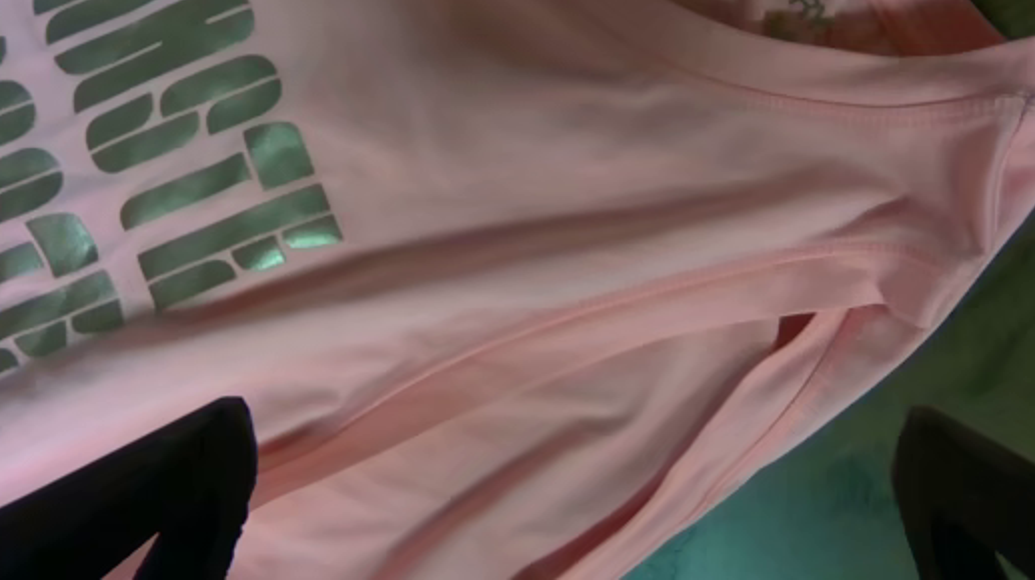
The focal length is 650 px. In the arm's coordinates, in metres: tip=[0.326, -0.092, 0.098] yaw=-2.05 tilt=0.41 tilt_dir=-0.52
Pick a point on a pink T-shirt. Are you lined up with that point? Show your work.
Pink T-shirt: pixel (389, 139)
Spot straight below the gripper: (568, 323)
Gap right in the picture: about -0.055 m
Gap up in the picture: about 0.056 m
Picture right, in the arm's axes = (cos(yaw), sin(yaw)) = (cos(-2.05), sin(-2.05)) = (-0.461, -0.887)
Picture up, in the arm's axes = (-sin(yaw), cos(yaw)) = (0.887, -0.461)
Move = gap right * picture right + gap up * picture up = -0.055 * (-0.461, -0.887) + 0.056 * (0.887, -0.461) = (0.075, 0.023) m
New position = tip + move = (0.326, -0.092) + (0.075, 0.023) = (0.401, -0.069) m
Length of the move = sqrt(0.075^2 + 0.023^2) = 0.078 m
Lined up (within 0.02 m)? 0.078 >= 0.02, so no
